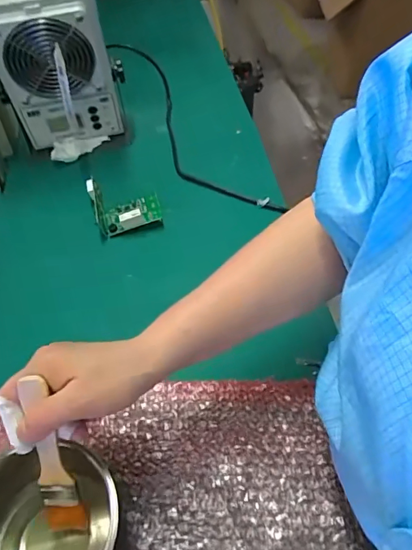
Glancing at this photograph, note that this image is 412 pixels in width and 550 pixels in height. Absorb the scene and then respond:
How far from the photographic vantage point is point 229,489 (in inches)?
15.38

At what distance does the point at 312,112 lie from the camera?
2.044 metres

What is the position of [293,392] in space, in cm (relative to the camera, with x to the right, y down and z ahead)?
(8.7, 11.7, 44.2)

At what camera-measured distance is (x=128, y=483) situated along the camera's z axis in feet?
1.295

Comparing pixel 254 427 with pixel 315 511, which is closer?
pixel 315 511

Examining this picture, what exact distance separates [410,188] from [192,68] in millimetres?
1131

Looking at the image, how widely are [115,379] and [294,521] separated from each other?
0.201m

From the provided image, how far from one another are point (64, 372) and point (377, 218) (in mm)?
227

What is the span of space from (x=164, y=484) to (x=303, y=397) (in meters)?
0.154

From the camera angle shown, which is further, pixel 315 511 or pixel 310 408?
pixel 310 408

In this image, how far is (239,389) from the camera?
0.447 meters

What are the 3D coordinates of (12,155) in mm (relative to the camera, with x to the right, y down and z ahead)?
(-327, -202, 742)

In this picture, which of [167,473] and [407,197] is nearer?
[407,197]

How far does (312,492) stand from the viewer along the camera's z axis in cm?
38.5

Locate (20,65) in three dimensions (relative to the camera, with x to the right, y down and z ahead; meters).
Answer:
(-0.251, -0.283, 0.593)

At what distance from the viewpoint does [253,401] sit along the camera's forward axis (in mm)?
439

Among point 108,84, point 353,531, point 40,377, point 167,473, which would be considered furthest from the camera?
point 108,84

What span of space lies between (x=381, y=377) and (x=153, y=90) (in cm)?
64.8

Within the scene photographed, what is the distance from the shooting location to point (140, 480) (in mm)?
397

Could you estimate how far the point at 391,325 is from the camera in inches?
8.94

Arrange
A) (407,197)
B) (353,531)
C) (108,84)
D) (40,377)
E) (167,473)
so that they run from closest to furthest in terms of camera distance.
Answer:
(407,197) → (40,377) → (353,531) → (167,473) → (108,84)

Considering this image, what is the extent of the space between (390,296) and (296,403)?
237 mm

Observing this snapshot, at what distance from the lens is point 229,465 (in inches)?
15.87
